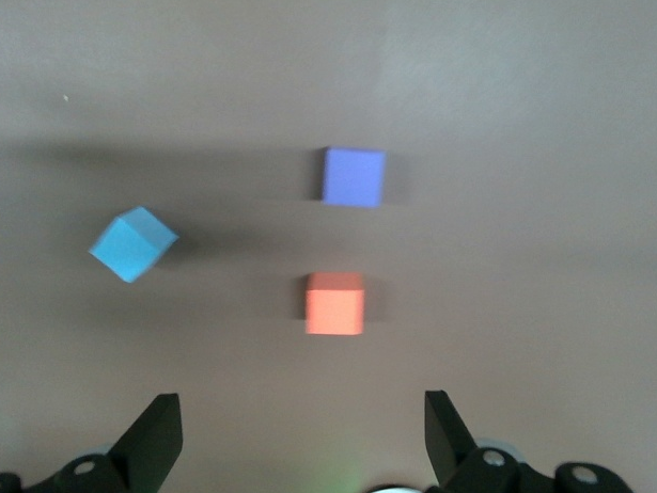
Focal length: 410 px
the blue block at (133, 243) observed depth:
48 centimetres.
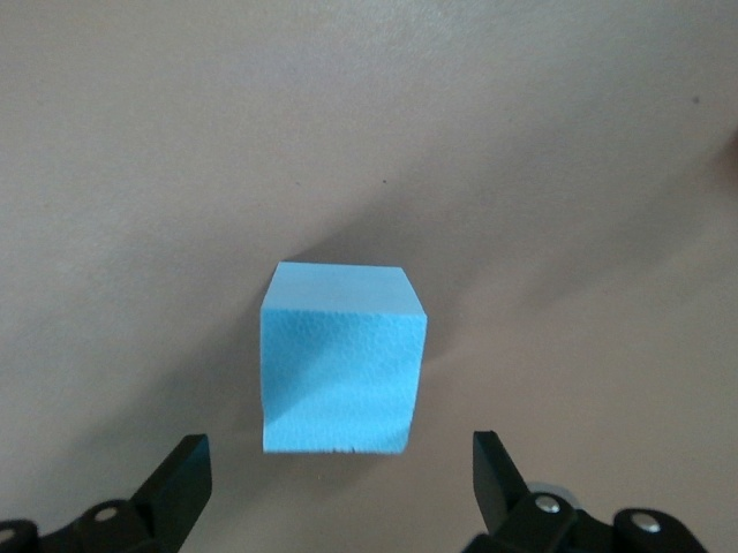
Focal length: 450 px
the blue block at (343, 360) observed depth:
16 centimetres.
